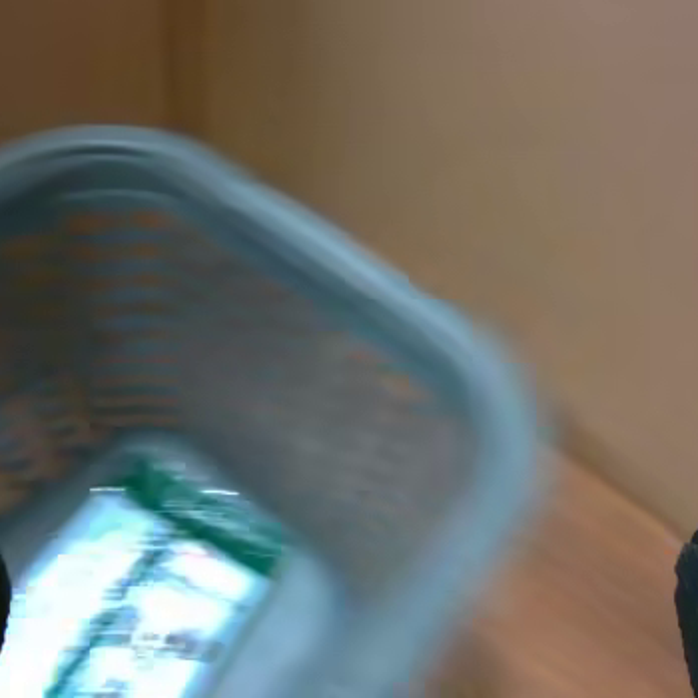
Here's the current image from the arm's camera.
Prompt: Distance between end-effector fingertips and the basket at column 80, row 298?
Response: About 36.5 cm.

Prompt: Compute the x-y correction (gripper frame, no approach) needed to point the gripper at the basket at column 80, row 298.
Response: 17.1 cm to the left, then 8.6 cm down.

